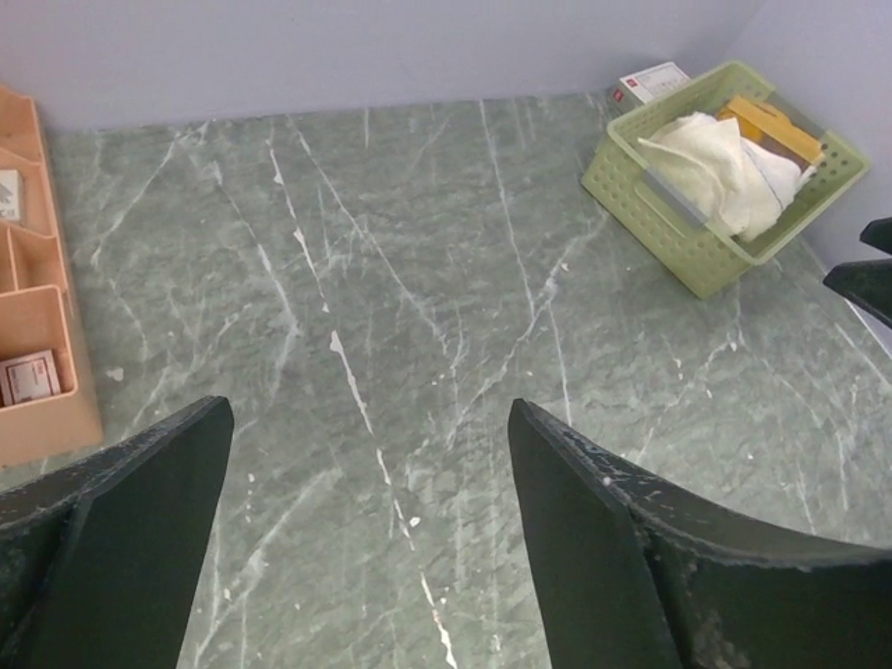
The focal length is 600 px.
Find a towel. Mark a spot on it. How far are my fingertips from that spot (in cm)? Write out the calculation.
Where the fingertips would meet: at (368, 409), depth ≈ 14.9 cm
Towel: at (732, 177), depth ≈ 64.4 cm
Forward = object depth − fingertip depth = 64.4 − 14.9 = 49.5 cm
Right of the fingertips ≈ 37.2 cm
Down from the fingertips ≈ -19.1 cm
Distance = √(forward² + right² + down²) = √(49.5² + 37.2² + (-19.1)²) = 64.8 cm
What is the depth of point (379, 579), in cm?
43.8
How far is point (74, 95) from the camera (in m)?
0.55
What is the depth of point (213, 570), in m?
0.42
